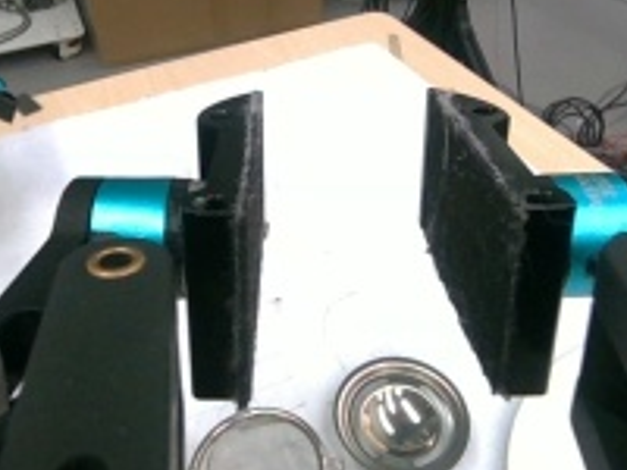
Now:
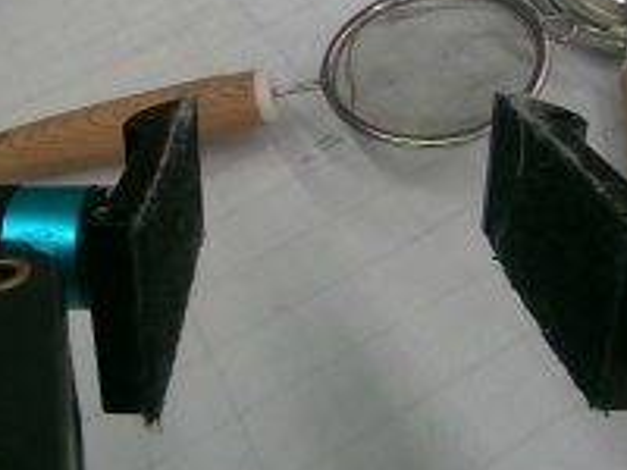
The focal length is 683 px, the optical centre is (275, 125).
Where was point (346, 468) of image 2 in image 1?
out of view
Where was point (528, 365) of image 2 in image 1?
out of view
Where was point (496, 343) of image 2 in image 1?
out of view
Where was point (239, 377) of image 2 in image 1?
out of view
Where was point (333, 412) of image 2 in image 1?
out of view
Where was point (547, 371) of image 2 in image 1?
out of view
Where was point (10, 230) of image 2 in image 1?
on the gripper
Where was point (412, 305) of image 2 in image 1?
out of view
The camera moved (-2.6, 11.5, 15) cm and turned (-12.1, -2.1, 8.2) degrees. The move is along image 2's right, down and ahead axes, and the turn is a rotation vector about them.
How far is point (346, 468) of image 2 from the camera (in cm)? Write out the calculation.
Same point in image 1: out of view, so can't triangulate
Estimated depth ~ 15.6 cm
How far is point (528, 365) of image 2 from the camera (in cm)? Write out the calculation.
Same point in image 1: out of view, so can't triangulate
Estimated depth ~ 16.3 cm
